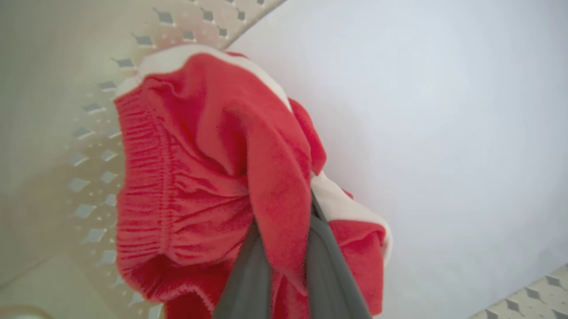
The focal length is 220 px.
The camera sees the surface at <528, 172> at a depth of 5 in.
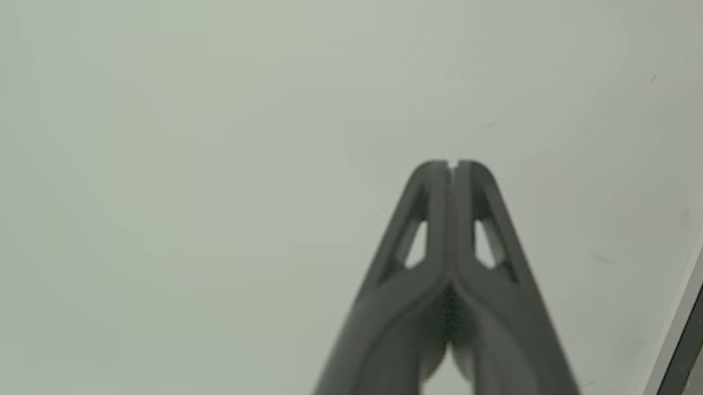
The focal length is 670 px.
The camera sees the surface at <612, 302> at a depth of 36 in.
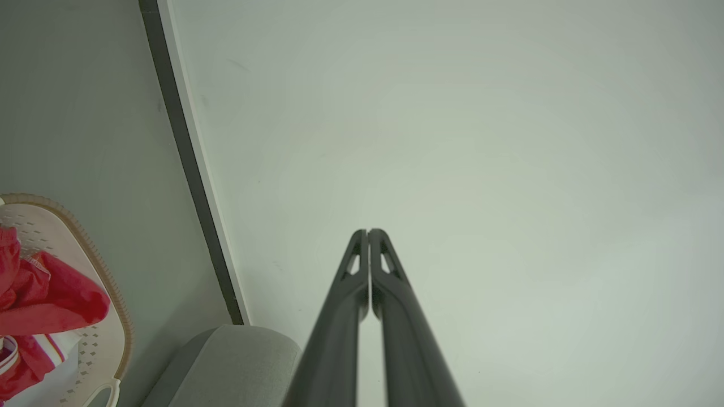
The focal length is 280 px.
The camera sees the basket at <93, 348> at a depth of 15 in.
